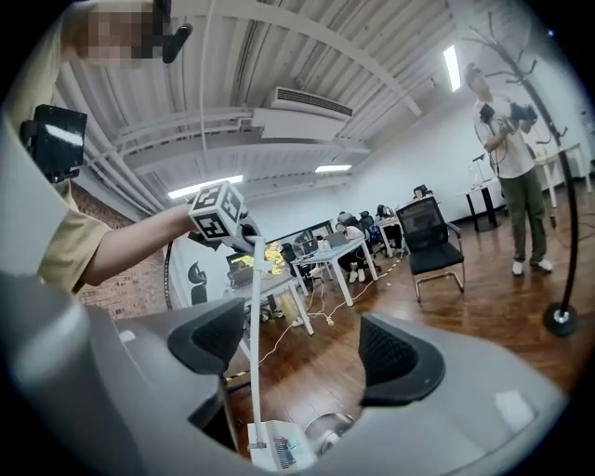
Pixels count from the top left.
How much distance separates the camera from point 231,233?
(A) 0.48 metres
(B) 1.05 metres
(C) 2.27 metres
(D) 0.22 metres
D
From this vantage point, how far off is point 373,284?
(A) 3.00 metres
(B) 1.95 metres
B
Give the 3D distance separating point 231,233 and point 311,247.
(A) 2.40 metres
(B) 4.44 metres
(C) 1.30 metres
A
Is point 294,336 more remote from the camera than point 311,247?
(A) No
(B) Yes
A
